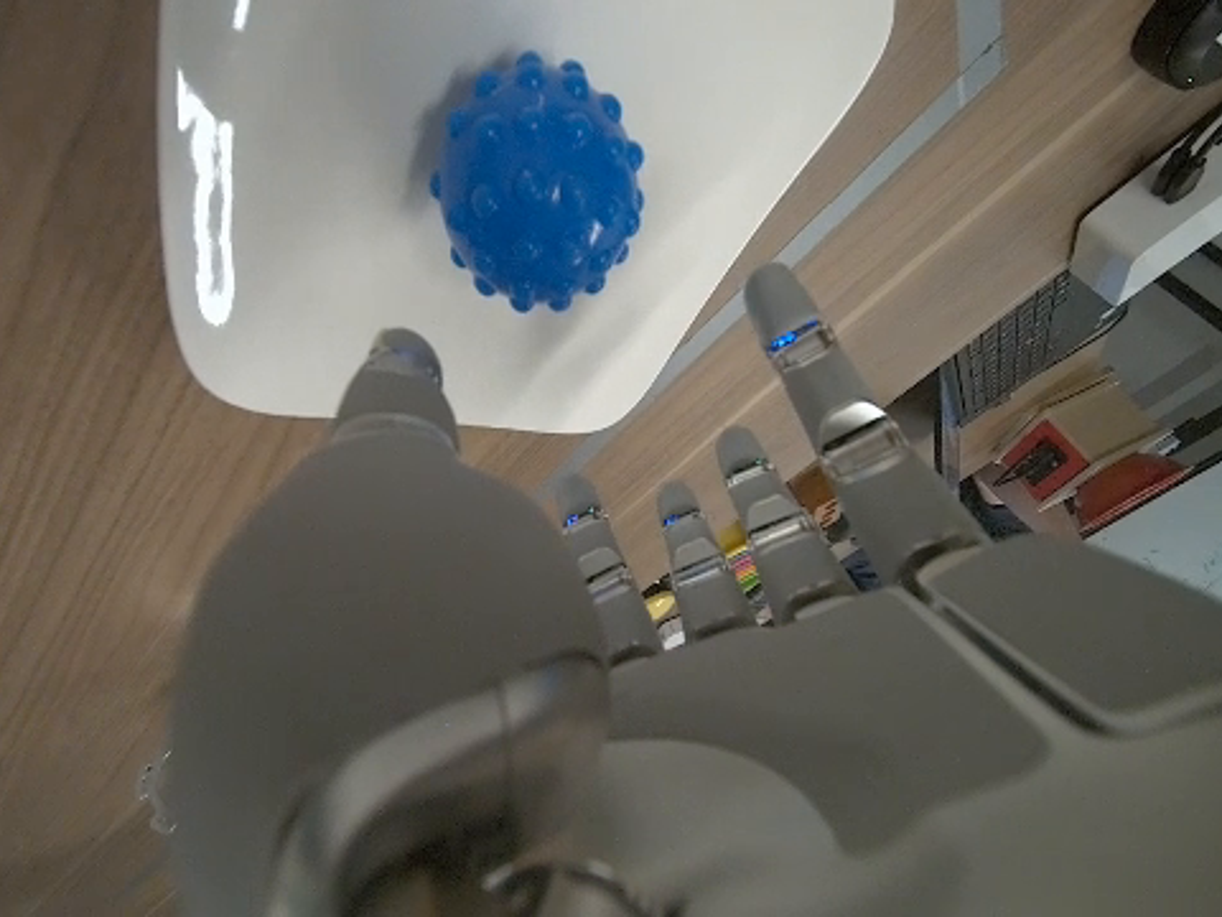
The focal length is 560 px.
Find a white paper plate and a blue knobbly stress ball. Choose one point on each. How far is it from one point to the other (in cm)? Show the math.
White paper plate: at (291, 230), depth ≈ 17.3 cm
Blue knobbly stress ball: at (538, 182), depth ≈ 14.2 cm
Offset across the image ≈ 7.8 cm
Depth offset = 17.3 − 14.2 = 3.1 cm
Distance = √(offset across the image² + depth offset²) = √(7.8² + 3.1²) = 8.4 cm
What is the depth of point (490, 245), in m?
0.152
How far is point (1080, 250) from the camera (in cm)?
41.4
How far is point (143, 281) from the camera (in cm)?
17.8
